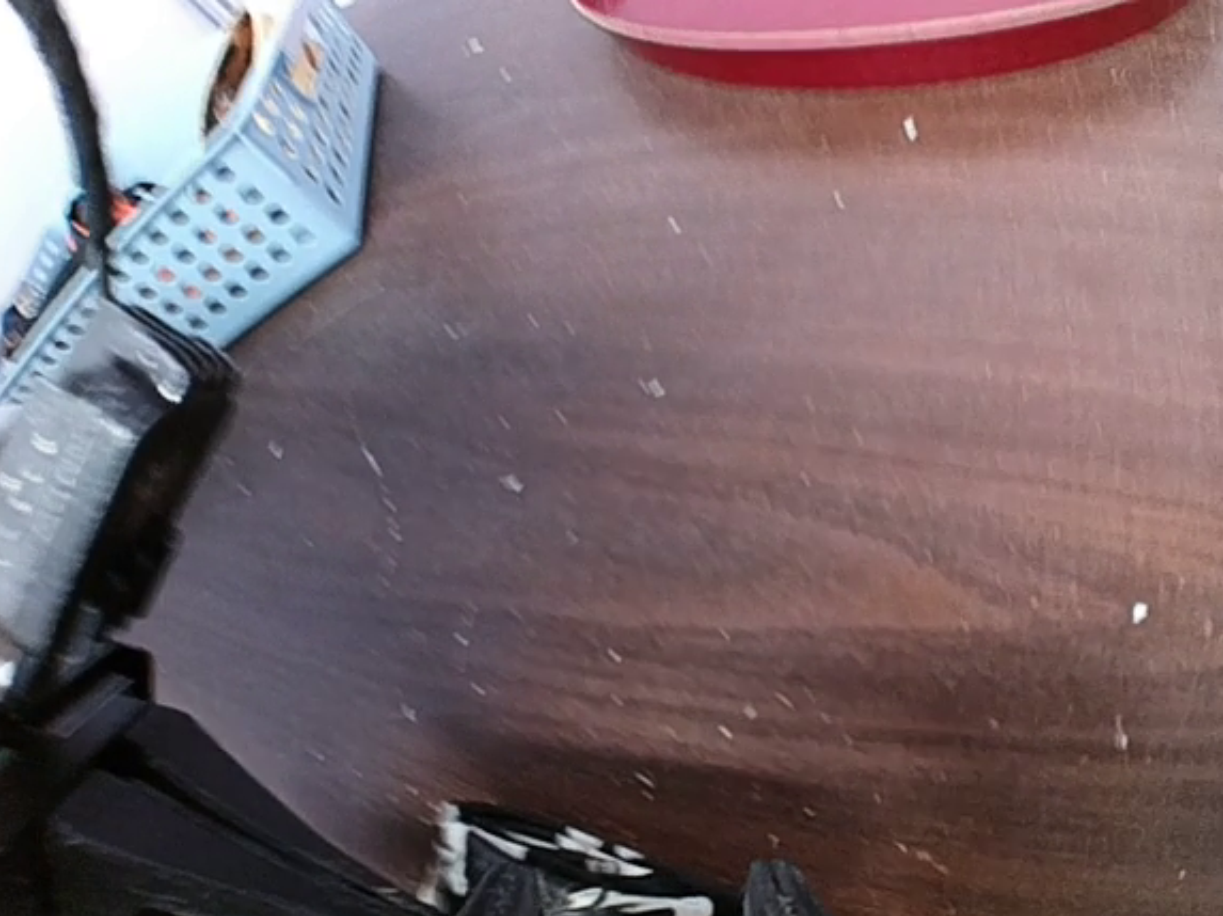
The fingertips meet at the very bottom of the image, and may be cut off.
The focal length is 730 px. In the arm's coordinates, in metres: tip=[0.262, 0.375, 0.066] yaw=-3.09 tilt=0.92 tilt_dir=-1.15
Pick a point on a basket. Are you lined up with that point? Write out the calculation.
Basket: at (261, 218)
Where the gripper would land if it went straight down: (753, 867)
Offset right in the image ~ -0.167 m
Offset up in the image ~ 0.227 m
Image right, in the arm's axes = (cos(yaw), sin(yaw)) = (cos(-3.09), sin(-3.09)) = (-0.999, -0.052)
Image up, in the arm's axes = (-sin(yaw), cos(yaw)) = (0.052, -0.999)
Move = offset right * image right + offset up * image up = -0.167 * (-0.999, -0.052) + 0.227 * (0.052, -0.999) = (0.179, -0.218) m
Goal = tip + move = (0.262, 0.375) + (0.179, -0.218) = (0.441, 0.157) m
Distance to move = sqrt(0.179**2 + (-0.218)**2) = 0.282 m
Lined up (within 0.02 m)? 0.282 >= 0.02, so no
